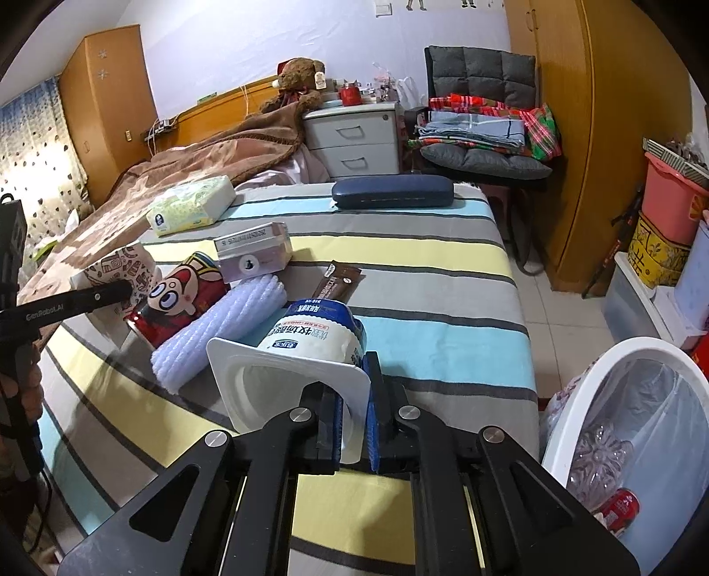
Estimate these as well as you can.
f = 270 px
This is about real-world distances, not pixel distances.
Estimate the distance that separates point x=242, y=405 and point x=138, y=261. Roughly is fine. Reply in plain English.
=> approx 182 mm
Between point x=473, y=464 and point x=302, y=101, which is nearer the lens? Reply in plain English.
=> Should be point x=473, y=464.
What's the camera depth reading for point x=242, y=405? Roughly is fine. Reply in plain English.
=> Somewhere near 101 mm.
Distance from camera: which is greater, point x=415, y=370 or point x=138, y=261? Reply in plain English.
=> Point x=138, y=261.
